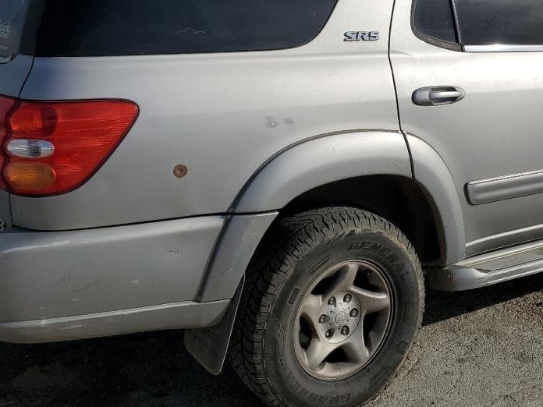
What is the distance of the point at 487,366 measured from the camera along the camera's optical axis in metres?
3.50

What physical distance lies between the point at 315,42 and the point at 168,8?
1.75 feet

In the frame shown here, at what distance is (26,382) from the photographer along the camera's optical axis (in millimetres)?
3428

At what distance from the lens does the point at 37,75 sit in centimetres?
251

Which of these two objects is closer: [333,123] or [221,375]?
[333,123]

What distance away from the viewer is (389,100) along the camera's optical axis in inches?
118

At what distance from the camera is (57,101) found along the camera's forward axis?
248 cm

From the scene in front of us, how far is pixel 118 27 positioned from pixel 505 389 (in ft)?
6.63

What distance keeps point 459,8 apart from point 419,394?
1533 millimetres

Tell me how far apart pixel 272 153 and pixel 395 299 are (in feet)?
2.67

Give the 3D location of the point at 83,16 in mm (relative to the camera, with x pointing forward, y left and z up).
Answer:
(2565, 572, 569)

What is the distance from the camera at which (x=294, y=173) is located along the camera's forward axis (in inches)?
109

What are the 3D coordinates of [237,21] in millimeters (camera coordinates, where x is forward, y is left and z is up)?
(2762, 113, 604)

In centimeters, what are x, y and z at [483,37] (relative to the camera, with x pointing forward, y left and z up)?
(333, -86, 67)

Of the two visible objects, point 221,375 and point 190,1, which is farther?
point 221,375

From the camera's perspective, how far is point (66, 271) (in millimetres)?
2563

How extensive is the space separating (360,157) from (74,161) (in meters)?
0.97

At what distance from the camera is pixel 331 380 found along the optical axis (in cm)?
311

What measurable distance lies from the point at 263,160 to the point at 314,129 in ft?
0.72

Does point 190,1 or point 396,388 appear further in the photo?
point 396,388

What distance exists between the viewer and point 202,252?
271 cm
